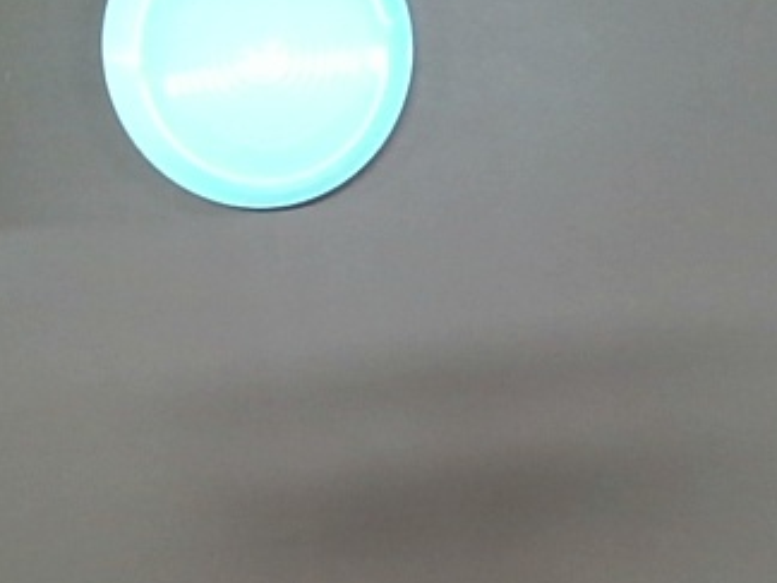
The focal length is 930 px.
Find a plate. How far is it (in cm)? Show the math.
Position in the image: (255, 10)
Endpoints: (104, 46), (411, 46)
Size in pixels = 411 − 104 = 307 px
True size ≈ 18.7 cm
Depth = focal length × true size / size in pixels = 930 × 18.7 / 307 = 56.6 cm
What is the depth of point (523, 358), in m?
0.607
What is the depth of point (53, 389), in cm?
61.8
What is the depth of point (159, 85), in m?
0.572
